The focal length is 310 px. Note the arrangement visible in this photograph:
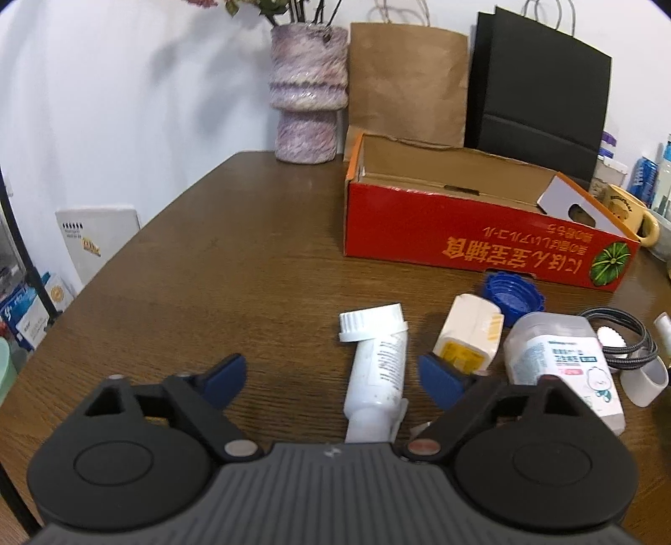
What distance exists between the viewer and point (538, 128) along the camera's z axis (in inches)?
15.56

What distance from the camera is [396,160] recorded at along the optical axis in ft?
1.413

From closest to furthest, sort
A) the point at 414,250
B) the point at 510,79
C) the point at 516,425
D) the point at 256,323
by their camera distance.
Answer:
1. the point at 516,425
2. the point at 256,323
3. the point at 414,250
4. the point at 510,79

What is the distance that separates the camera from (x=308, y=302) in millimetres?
230

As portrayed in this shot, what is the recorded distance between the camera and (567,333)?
147mm

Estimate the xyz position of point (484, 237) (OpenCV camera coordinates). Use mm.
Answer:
(129, -36, 244)

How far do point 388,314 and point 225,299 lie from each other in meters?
0.125

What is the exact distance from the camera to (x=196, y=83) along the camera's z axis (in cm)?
51.7

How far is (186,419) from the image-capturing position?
6.9 cm

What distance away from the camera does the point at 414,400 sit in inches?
6.52

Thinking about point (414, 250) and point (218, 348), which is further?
point (414, 250)

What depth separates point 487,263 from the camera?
0.260 meters

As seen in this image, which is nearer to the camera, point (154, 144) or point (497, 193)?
point (497, 193)

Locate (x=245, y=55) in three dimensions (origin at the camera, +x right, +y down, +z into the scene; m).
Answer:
(-0.174, -0.439, 0.480)

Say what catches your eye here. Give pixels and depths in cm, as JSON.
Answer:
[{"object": "empty red box", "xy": [469, 247], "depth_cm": 25.3}, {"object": "cream plug adapter", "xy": [469, 336], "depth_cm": 15.3}, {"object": "white plastic tube", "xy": [377, 369], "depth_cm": 15.0}, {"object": "worktop", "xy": [234, 268], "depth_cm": 25.9}]

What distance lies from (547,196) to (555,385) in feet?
1.501

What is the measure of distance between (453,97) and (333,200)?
29.6cm

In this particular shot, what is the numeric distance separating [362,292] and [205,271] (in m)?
0.135
